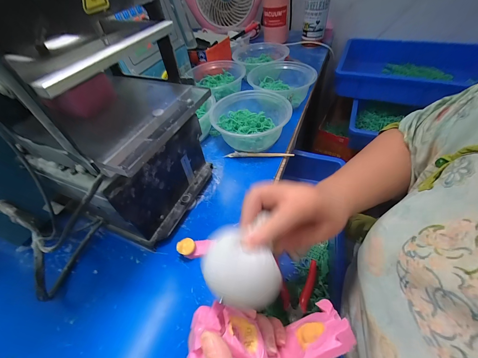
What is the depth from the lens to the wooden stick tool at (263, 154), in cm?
37.9
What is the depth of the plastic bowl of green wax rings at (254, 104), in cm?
39.6
